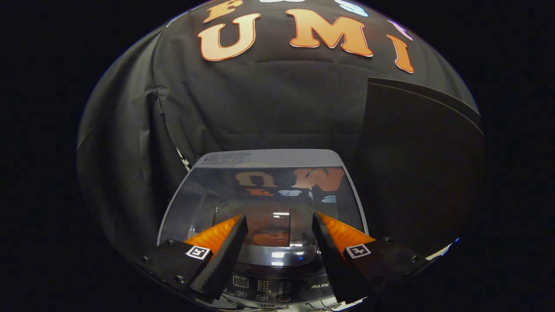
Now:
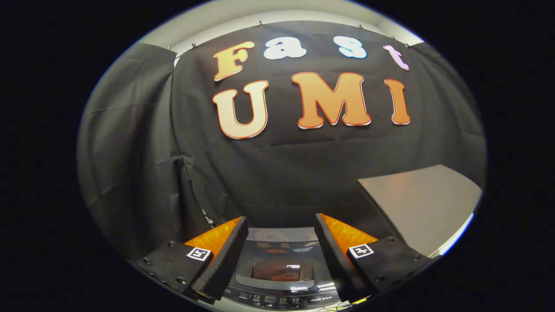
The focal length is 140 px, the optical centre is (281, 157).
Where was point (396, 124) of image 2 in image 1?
[399, 68]
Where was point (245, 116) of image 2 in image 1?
[230, 40]
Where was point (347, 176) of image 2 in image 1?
[346, 103]
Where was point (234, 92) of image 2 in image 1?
[221, 25]
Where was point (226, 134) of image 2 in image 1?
[207, 59]
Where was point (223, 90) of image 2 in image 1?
[210, 26]
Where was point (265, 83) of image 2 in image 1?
[257, 14]
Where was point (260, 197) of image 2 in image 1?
[240, 125]
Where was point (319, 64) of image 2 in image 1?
[317, 8]
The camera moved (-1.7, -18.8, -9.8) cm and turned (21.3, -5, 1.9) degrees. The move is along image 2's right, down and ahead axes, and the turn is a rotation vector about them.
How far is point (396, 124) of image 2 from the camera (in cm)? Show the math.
Same point in image 1: (399, 68)
Lens distortion: too large to triangulate
Estimated depth ≈ 54.3 cm
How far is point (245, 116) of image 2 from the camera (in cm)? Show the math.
Same point in image 1: (230, 40)
Lens distortion: too large to triangulate
Estimated depth ≈ 67.8 cm
